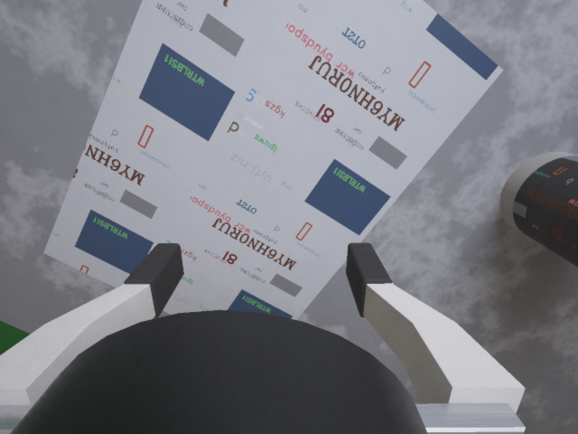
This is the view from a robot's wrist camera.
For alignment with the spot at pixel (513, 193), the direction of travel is right.
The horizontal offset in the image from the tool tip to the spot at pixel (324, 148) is four centimetres to the right.
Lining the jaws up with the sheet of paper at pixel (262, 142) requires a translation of one centimetre to the left and four centimetres up.
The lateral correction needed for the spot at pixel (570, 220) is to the right.
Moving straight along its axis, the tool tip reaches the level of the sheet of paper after ten centimetres.
